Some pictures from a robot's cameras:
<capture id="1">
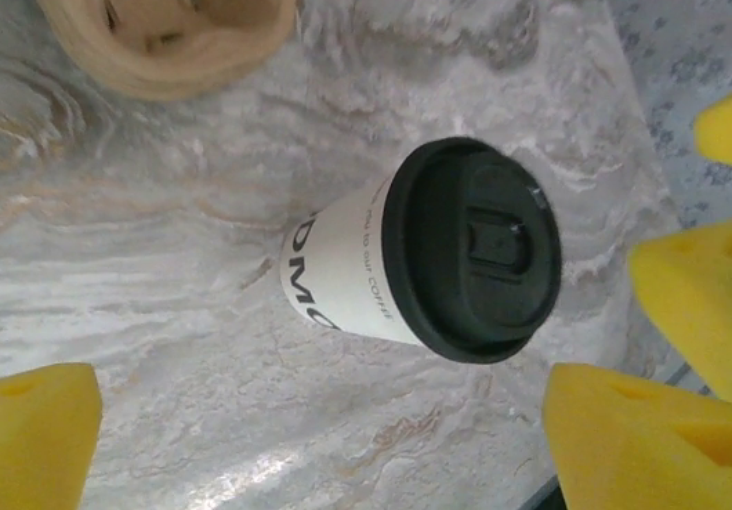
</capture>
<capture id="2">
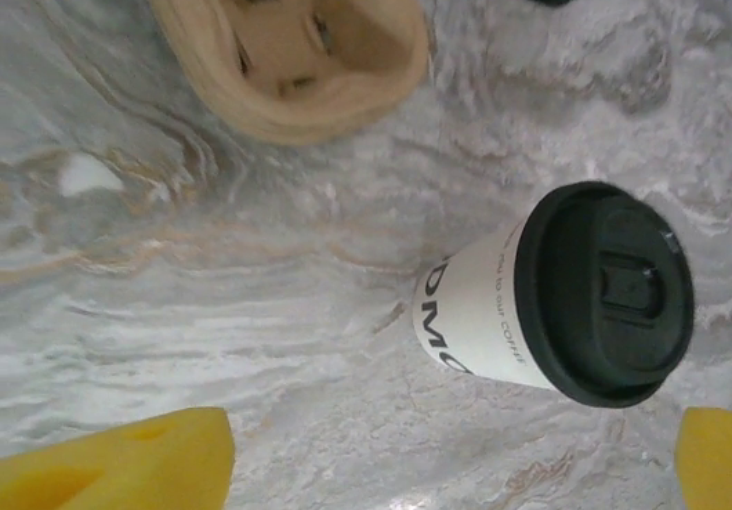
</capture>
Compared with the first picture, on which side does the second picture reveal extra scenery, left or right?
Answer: left
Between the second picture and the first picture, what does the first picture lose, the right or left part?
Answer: left
